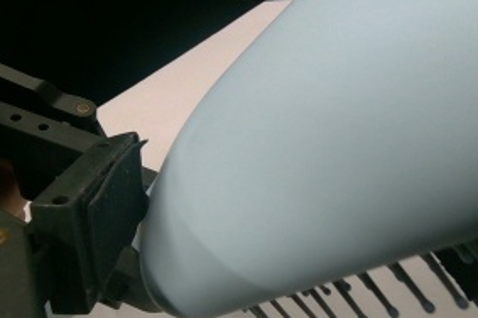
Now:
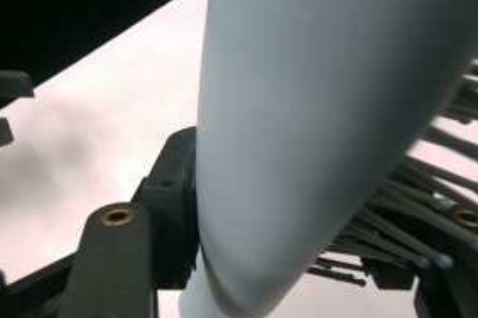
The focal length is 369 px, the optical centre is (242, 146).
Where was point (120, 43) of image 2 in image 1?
[177, 63]
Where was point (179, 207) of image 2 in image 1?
on the gripper
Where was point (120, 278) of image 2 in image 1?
on the gripper
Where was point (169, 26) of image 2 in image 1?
[226, 43]
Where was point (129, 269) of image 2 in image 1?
on the gripper
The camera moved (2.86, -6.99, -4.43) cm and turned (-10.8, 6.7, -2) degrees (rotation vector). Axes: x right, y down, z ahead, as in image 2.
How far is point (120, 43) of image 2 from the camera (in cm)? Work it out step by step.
Match in image 1: (177, 63)
Lens distortion: small
Corrected for the turn = (177, 63) rotated by (10.8, -6.7, 2) degrees = (130, -21)
Disparity in y = -21 - 43 = -64 px
Pixels from centre = -21 - 146 = -167 px
Depth = (focal length * move down - pixels from centre * move ahead) / disparity = (369 * (-6.99) - (-167) * (-4.43)) / (-64) = (-2579.31 - 739.81) / (-64) = -3319.12 / (-64) = 51.9 cm
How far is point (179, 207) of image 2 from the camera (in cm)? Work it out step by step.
Match in image 1: it moves with the camera, so can't triangulate
Depth by eye ≈ 7.9 cm
